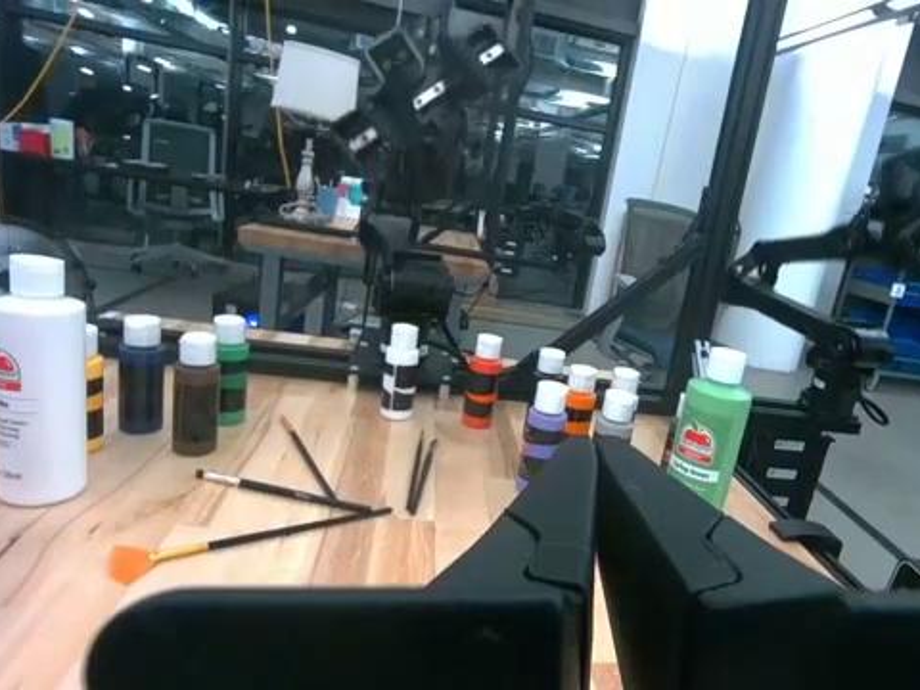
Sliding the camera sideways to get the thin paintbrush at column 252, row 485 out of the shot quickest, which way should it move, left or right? Right.
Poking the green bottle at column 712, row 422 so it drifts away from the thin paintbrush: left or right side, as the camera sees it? Left.
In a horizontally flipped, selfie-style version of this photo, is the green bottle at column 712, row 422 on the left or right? Left.
